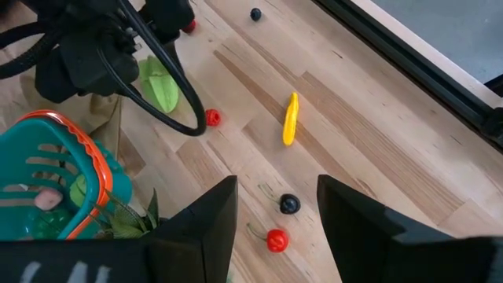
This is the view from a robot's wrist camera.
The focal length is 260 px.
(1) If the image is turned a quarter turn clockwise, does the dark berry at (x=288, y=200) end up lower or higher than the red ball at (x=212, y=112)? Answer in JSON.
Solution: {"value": "lower"}
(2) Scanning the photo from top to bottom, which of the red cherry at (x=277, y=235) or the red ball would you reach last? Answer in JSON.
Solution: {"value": "the red cherry"}
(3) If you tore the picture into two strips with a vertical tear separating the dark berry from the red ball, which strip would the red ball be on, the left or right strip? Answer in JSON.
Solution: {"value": "left"}
